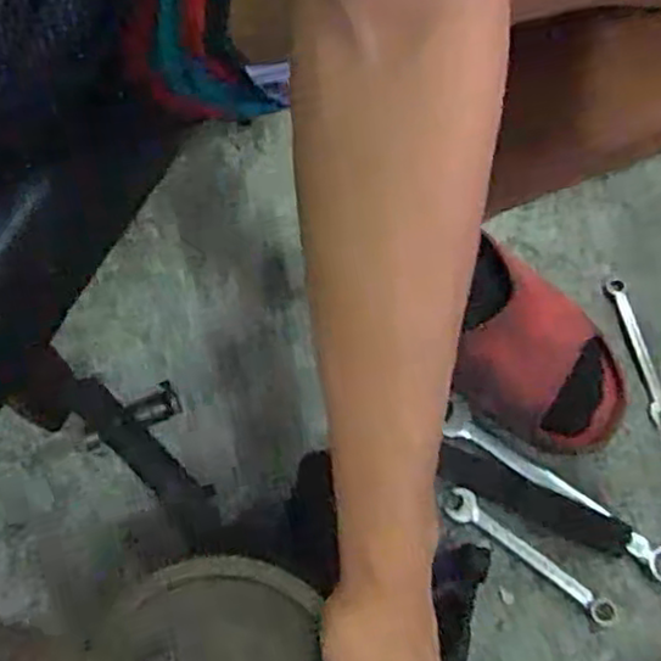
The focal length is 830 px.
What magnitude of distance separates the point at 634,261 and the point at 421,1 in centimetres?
47.3

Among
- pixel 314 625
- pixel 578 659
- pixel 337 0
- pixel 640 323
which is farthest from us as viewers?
pixel 640 323

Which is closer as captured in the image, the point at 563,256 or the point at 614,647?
the point at 614,647

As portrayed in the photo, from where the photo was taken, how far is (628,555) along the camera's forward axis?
0.630 meters

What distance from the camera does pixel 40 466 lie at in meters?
0.639

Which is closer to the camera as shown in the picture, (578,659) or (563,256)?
(578,659)

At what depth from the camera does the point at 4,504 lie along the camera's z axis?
0.634 m

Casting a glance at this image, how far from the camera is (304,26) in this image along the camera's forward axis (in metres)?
0.306

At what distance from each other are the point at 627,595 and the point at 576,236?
29.6 centimetres

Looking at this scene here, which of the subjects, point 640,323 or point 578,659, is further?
point 640,323

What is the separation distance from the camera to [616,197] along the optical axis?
2.339 ft

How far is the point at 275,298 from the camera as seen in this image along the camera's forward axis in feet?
2.283

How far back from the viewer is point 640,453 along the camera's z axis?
2.141 feet

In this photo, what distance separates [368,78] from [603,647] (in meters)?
0.483

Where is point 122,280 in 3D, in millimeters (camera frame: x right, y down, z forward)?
(-176, -42, 695)

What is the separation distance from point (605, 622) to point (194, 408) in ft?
1.149

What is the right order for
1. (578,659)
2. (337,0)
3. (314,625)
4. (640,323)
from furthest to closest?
(640,323), (578,659), (314,625), (337,0)

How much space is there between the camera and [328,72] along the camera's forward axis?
0.309 m

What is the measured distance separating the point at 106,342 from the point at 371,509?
0.368 metres

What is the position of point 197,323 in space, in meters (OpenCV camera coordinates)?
(-0.111, -0.006, 0.686)

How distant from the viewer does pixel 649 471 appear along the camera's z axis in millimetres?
647

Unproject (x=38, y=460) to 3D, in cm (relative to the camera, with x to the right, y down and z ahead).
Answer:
(-22.9, 10.2, 63.9)

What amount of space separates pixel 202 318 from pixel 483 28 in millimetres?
436
